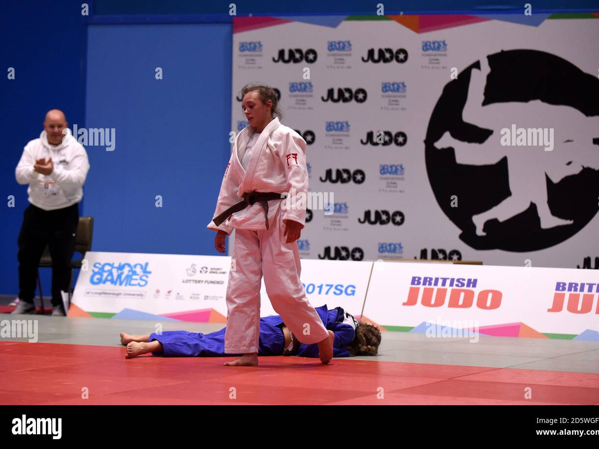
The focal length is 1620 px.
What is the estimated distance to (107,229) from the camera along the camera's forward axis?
20.1m

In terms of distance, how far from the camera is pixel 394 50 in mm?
18370

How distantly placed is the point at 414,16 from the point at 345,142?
5.39ft

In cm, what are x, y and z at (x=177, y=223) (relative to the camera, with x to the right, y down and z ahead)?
(-149, -1, 1979)

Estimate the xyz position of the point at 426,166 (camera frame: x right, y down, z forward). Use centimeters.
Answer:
(144, -65, 1835)

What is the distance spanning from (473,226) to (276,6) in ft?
12.3

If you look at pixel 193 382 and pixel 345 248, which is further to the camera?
pixel 345 248

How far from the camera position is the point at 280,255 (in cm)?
884

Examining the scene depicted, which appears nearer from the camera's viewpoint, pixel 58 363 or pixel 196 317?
pixel 58 363

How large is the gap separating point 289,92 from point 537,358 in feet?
29.9

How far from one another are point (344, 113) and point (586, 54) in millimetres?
2869

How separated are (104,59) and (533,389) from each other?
13.2 metres

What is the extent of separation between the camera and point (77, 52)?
20.4 metres

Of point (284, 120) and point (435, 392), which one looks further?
point (284, 120)

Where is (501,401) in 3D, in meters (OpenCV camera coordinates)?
(0.84, 0.73, 6.73)

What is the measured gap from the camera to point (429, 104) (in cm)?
1831

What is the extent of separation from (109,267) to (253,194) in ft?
22.4

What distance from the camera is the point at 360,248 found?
18700 millimetres

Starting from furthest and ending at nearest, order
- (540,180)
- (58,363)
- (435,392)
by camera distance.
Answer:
(540,180), (58,363), (435,392)

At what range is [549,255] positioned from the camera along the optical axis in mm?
17940

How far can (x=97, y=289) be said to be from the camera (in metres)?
15.6

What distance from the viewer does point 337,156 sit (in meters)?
18.7

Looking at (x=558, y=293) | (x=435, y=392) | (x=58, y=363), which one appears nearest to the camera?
(x=435, y=392)
